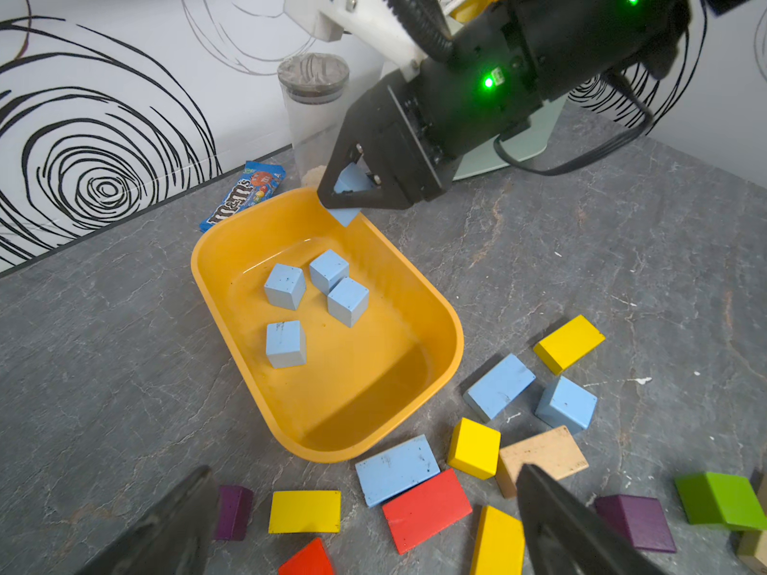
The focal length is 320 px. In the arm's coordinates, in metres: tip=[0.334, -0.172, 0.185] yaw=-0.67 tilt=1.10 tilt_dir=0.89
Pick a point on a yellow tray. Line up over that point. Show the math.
Yellow tray: pixel (332, 404)
Where the gripper would land: (362, 514)
Error right in the image ~ -0.027 m
Error up in the image ~ 0.077 m
Image right, in the arm's axes = (cos(yaw), sin(yaw)) = (cos(-0.67), sin(-0.67)) = (0.784, -0.621)
Image up, in the arm's axes = (-sin(yaw), cos(yaw)) = (0.621, 0.784)
Move = error right * image right + error up * image up = -0.027 * (0.784, -0.621) + 0.077 * (0.621, 0.784) = (0.027, 0.077) m
Target = tip + move = (0.334, -0.172) + (0.027, 0.077) = (0.361, -0.095) m
Length of the move = sqrt(0.027**2 + 0.077**2) = 0.082 m
Lined up before the move (within 0.02 m)? 0.082 >= 0.02, so no
